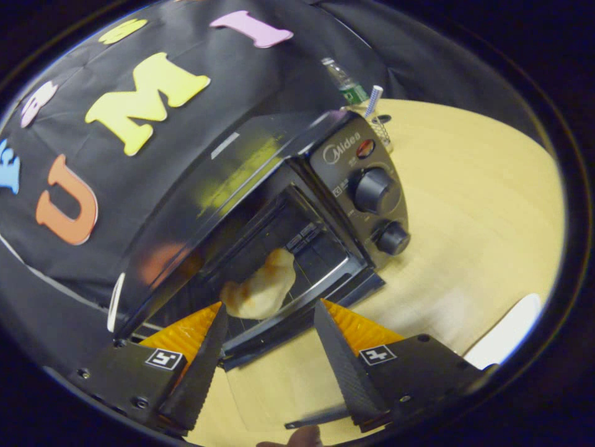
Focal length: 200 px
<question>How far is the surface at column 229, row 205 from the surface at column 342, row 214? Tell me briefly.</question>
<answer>Looks like 80 mm.</answer>
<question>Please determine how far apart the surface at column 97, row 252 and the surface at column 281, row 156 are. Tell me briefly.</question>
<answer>Just about 725 mm.</answer>
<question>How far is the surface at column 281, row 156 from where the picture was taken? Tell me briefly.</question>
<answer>114 mm or so.</answer>
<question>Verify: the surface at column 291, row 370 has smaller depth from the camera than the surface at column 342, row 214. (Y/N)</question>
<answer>N</answer>
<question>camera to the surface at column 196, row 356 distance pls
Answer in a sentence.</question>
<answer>The depth is 65 mm.</answer>
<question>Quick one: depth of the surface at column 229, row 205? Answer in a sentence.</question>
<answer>Its depth is about 113 mm.</answer>
